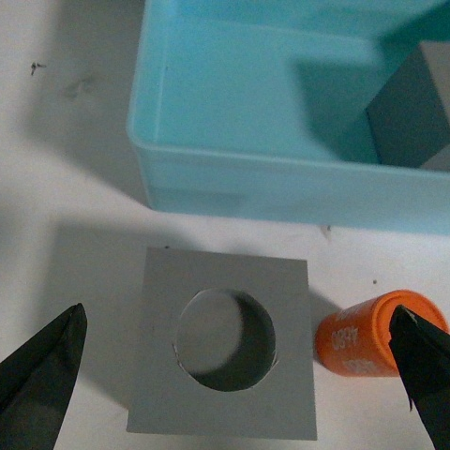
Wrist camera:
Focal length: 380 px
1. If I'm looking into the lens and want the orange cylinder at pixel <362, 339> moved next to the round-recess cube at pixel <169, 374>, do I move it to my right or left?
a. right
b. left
a
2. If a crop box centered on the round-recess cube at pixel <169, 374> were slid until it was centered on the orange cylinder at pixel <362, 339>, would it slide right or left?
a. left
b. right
b
